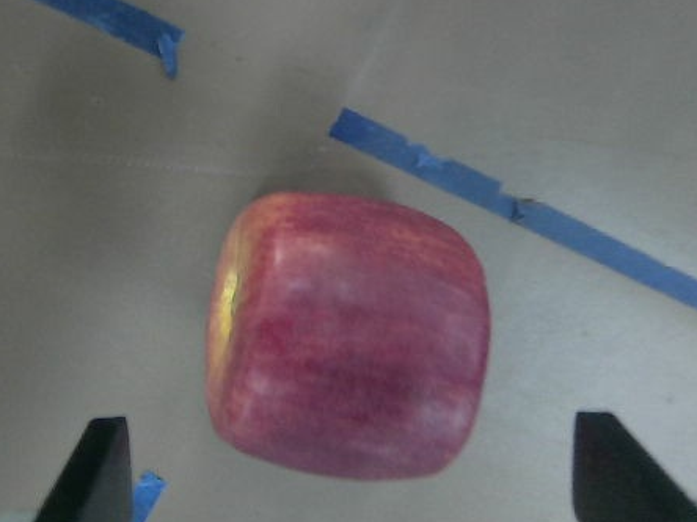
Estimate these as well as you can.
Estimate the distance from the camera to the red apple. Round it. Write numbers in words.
Nineteen centimetres

